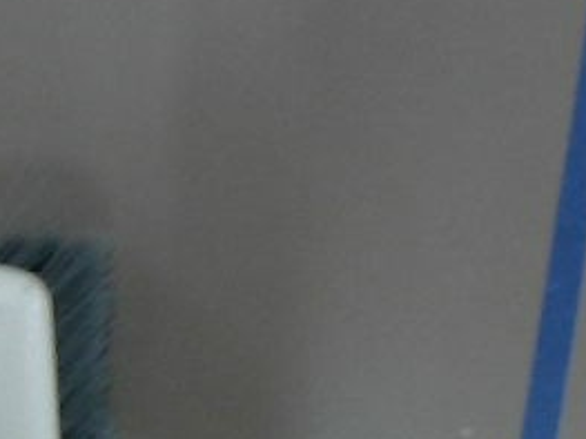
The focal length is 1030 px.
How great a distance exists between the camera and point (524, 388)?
0.905 ft

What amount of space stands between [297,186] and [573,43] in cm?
8.3

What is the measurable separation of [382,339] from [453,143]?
56 mm

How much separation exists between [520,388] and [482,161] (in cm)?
6.3

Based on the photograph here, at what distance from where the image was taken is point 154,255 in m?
0.282

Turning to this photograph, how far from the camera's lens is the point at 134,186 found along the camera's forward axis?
281mm

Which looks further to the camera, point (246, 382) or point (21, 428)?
point (246, 382)

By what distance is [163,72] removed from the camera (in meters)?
0.278

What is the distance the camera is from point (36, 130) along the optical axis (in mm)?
282

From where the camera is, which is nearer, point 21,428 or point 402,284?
point 21,428

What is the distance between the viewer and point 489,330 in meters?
0.275

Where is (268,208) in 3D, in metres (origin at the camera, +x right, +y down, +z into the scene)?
(-0.006, -0.003, 0.278)

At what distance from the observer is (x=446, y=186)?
0.273 m

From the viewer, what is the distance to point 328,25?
273 millimetres

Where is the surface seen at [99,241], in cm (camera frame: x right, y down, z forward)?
(-5.0, 0.6, 28.3)

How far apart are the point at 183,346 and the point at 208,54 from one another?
7.8 centimetres

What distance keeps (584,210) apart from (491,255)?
28mm

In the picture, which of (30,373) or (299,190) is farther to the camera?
(299,190)

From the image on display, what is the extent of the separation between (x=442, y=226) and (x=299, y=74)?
0.182ft

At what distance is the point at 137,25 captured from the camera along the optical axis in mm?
277

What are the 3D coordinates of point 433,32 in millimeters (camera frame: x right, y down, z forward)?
(37, -50, 270)
